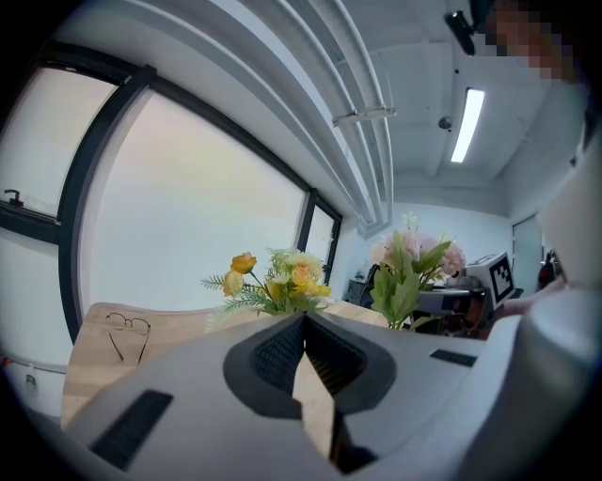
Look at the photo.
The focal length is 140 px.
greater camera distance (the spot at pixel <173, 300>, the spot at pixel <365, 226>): the spot at pixel <365, 226>
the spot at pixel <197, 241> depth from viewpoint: 0.76 m
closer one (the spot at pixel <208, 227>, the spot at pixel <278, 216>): the spot at pixel <208, 227>
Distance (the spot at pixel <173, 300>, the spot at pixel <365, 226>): 3.13 m
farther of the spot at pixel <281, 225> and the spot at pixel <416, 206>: the spot at pixel <416, 206>
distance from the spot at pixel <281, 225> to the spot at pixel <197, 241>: 0.74 m
